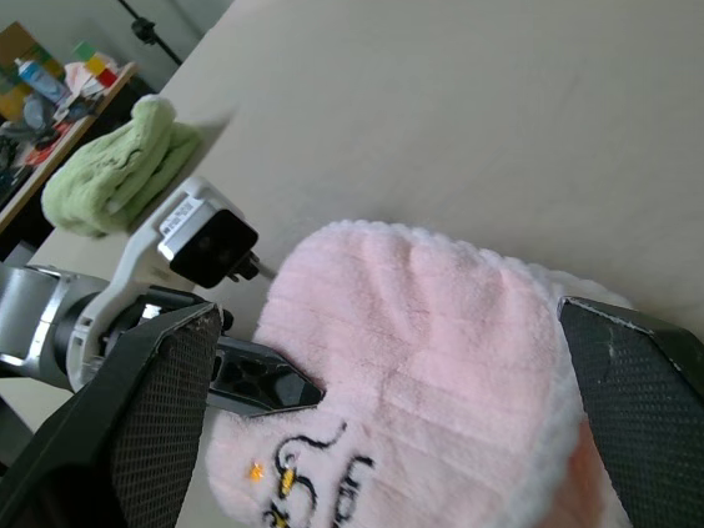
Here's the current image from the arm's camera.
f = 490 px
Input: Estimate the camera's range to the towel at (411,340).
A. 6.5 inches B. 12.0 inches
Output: A
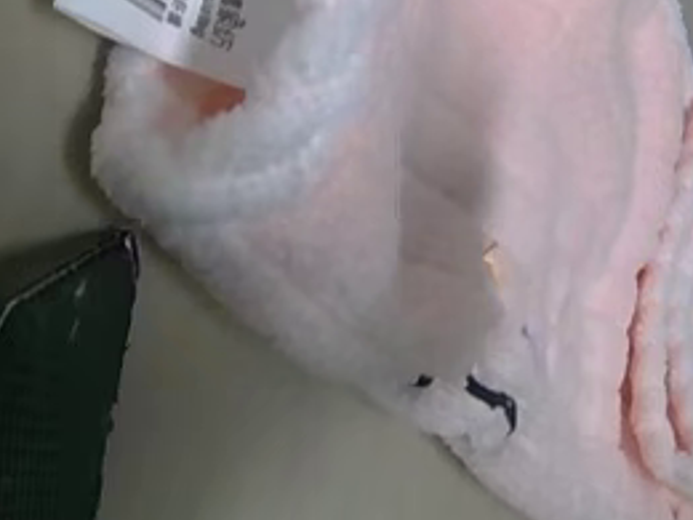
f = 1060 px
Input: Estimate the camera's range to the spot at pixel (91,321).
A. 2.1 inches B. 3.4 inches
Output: B
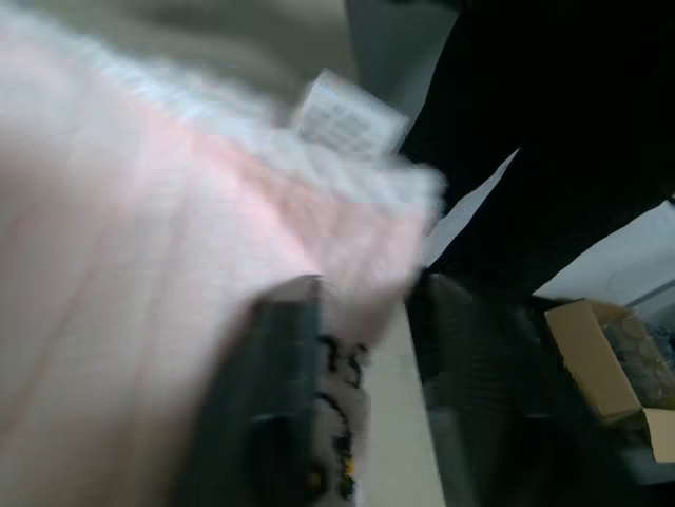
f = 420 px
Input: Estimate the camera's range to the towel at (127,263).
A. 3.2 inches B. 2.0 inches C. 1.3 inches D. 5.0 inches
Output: A
